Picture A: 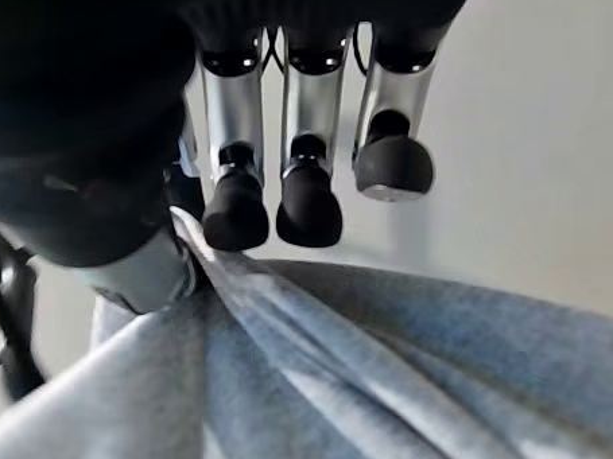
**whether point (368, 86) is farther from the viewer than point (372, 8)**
Yes

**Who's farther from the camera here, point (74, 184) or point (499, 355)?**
point (499, 355)

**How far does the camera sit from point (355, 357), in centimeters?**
9.6

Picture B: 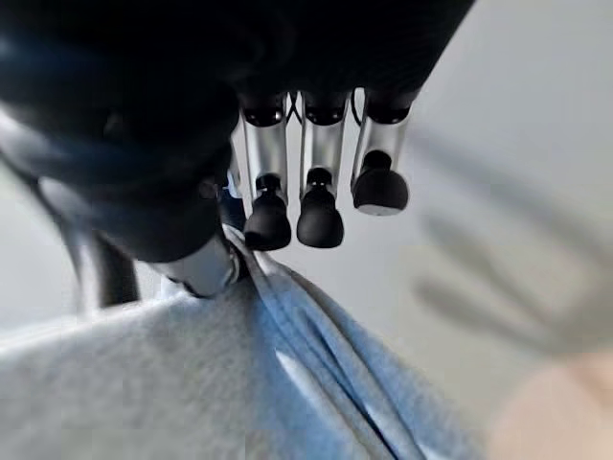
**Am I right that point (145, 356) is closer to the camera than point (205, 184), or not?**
No

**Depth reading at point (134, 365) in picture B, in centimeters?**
9.1

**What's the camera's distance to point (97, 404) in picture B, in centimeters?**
8.3

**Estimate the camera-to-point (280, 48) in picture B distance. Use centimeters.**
5.6

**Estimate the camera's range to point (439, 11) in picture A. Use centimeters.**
7.8

